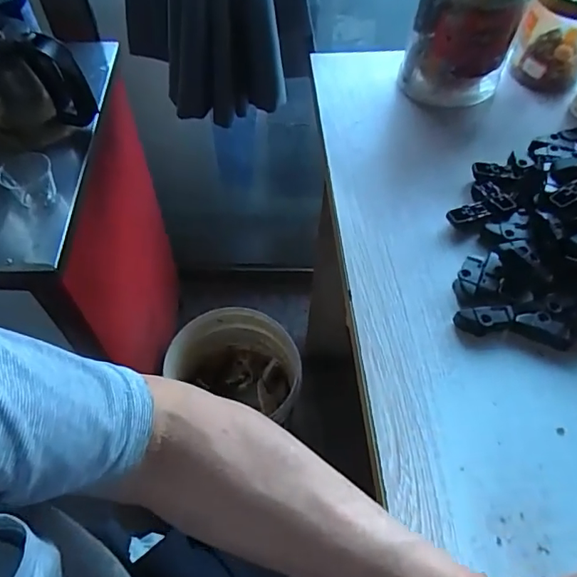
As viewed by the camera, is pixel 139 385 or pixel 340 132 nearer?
pixel 139 385

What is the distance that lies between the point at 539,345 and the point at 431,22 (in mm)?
350

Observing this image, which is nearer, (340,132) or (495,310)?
(495,310)

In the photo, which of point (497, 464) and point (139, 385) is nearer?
point (139, 385)

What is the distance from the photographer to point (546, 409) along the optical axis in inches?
15.16

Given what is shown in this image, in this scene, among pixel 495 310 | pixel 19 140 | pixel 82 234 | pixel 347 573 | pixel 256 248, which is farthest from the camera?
pixel 256 248

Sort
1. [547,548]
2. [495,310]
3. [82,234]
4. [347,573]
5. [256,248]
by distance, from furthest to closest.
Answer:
[256,248], [82,234], [495,310], [547,548], [347,573]

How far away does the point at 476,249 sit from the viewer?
461 millimetres

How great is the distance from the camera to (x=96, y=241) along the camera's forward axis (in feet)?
3.309

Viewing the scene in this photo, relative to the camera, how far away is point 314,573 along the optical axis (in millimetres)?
300

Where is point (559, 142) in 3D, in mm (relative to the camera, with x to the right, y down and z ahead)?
(280, -152, 529)

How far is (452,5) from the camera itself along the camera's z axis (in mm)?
505

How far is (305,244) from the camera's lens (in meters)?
1.556

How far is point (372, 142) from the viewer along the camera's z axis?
1.884 ft

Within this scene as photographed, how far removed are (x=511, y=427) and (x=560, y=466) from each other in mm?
40

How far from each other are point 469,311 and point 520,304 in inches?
1.72

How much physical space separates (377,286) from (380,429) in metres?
0.132

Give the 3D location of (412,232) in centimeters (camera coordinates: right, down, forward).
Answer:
(12.0, -5.5, 49.4)

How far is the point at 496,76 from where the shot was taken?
60.3 centimetres

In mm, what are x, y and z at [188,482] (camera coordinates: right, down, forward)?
(-62, 120, 309)

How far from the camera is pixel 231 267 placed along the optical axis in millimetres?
1331

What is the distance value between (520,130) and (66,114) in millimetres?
538

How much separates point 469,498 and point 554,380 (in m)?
0.122
